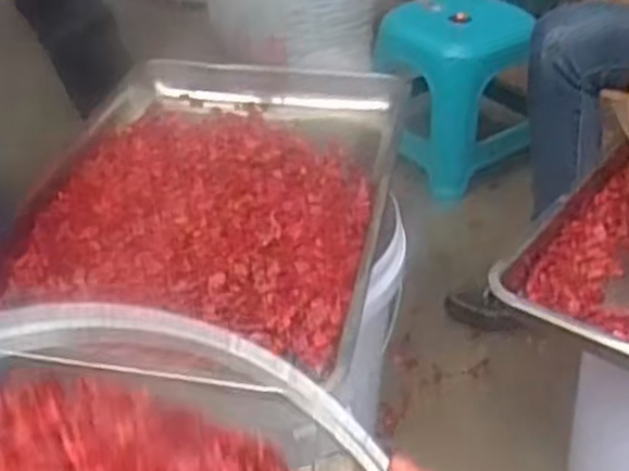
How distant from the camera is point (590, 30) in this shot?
1091 millimetres

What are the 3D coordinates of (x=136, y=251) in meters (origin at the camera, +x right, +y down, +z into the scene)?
(-0.179, 0.016, 0.838)

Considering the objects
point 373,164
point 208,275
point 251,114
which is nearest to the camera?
point 208,275

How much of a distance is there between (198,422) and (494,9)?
1.28 metres

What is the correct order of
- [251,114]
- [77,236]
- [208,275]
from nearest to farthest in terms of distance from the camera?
[208,275] < [77,236] < [251,114]

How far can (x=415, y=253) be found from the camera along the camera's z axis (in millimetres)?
1562

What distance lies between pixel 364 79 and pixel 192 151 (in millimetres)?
323

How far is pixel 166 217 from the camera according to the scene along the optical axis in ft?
2.79

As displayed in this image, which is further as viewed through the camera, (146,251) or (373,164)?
(373,164)

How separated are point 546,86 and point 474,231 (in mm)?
482

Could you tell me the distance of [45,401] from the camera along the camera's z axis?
50.4cm

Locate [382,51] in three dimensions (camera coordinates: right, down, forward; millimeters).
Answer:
(128, -345, 1566)

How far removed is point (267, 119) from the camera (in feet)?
3.65

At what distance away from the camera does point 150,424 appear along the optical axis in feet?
1.67

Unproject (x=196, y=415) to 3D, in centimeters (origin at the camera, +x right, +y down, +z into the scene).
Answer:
(-7.3, 11.1, 51.8)

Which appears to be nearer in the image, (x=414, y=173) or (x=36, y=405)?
(x=36, y=405)

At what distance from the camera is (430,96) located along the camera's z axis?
153.4 cm

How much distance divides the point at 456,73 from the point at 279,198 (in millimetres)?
742

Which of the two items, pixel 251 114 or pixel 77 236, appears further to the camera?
pixel 251 114

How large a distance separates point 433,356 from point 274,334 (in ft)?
1.95

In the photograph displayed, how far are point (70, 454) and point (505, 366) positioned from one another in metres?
0.88

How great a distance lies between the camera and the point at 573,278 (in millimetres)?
820

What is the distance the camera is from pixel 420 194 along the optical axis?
5.226 feet
